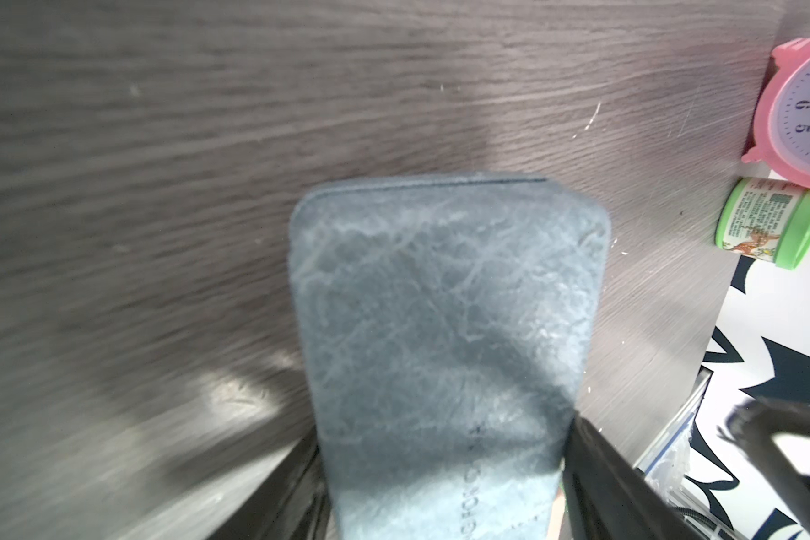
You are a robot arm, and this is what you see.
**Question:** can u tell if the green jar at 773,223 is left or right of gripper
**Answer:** Right

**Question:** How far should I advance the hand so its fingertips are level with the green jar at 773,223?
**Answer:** Approximately 17.2cm

